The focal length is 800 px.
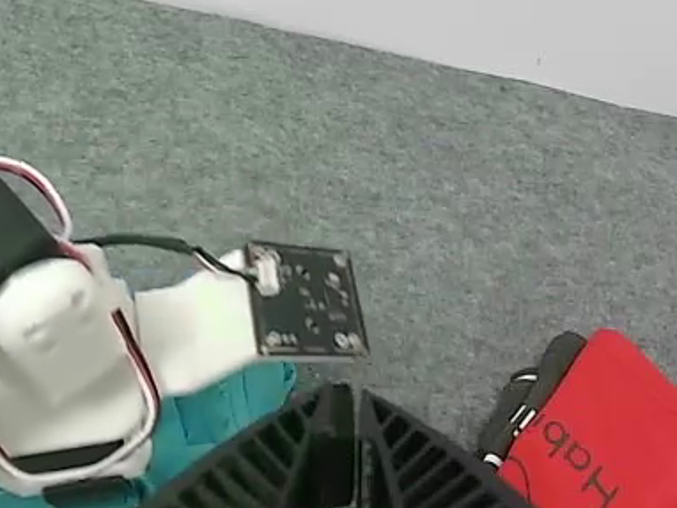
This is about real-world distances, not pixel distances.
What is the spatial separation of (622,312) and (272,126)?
0.862ft

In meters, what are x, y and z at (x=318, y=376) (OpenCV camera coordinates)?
(-0.011, 0.064, 0.421)

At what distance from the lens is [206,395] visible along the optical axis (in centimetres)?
37.4

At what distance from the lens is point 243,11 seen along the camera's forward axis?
1.891ft

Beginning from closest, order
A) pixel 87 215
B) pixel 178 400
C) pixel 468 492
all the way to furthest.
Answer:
pixel 468 492
pixel 178 400
pixel 87 215

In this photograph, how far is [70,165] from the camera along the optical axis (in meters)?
0.455

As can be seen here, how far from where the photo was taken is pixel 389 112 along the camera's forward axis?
1.861ft

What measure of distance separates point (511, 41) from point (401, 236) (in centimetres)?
20.9

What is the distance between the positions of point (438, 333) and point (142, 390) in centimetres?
25.1

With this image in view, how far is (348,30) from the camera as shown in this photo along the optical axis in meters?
0.594

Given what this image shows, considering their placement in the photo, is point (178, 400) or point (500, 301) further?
point (500, 301)

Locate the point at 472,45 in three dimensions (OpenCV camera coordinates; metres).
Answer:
(0.102, -0.160, 0.609)

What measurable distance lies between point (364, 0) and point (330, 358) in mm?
392

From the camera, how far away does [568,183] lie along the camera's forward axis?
22.99 inches

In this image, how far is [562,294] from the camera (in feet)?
1.687

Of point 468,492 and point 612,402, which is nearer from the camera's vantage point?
point 468,492

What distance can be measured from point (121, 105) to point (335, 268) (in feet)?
0.922

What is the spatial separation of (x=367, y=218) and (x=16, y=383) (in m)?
0.323

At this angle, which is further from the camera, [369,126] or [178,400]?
[369,126]

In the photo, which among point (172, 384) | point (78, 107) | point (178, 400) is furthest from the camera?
point (78, 107)

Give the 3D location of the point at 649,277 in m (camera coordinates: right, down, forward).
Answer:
(0.221, 0.016, 0.551)

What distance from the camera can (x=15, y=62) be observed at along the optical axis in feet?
1.597

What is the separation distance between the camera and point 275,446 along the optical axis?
0.119 metres
